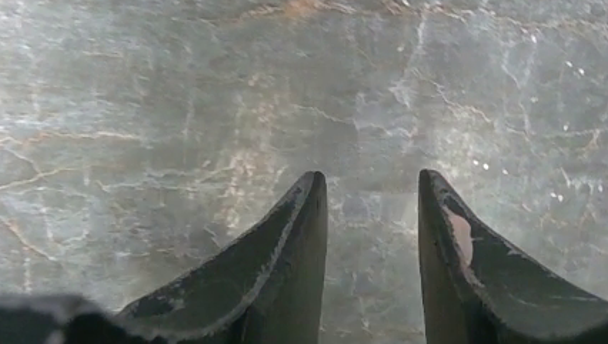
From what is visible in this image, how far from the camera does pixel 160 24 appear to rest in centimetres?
24.8

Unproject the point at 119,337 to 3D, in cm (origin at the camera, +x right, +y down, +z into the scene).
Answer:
(-1.1, 1.0, 4.2)

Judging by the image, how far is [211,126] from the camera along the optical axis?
26.9cm

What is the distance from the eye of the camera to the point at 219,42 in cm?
25.8

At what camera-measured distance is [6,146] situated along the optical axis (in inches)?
9.69

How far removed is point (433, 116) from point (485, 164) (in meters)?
0.05

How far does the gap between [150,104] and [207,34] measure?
0.04 meters

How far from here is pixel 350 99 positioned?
11.24 inches

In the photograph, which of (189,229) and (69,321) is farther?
(189,229)

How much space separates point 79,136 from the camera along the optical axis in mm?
253

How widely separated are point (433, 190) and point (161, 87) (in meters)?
0.16

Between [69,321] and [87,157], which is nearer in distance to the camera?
[69,321]

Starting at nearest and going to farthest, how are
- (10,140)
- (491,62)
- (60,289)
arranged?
(10,140) → (60,289) → (491,62)

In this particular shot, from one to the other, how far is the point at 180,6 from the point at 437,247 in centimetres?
18.0

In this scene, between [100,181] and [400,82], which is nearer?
[100,181]

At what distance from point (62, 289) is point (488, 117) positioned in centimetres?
21.3

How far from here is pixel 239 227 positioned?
289 mm

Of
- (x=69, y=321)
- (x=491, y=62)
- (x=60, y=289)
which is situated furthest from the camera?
(x=491, y=62)

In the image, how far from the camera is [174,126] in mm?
264

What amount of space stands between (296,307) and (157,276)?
0.20m

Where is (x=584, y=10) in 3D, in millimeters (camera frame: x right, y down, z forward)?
(152, -87, 313)

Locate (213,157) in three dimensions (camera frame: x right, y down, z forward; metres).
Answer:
(-0.038, -0.007, 0.274)

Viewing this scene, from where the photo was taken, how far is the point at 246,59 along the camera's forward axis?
0.26 metres
